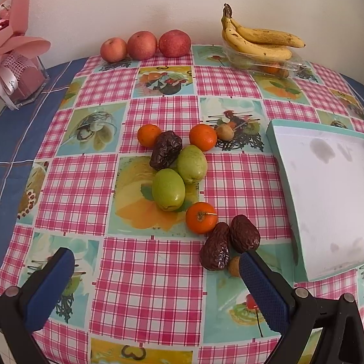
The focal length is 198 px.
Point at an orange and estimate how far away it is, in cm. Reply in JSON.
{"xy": [202, 217], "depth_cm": 20.4}
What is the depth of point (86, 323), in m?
0.184
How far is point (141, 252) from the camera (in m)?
0.226
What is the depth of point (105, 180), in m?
0.275
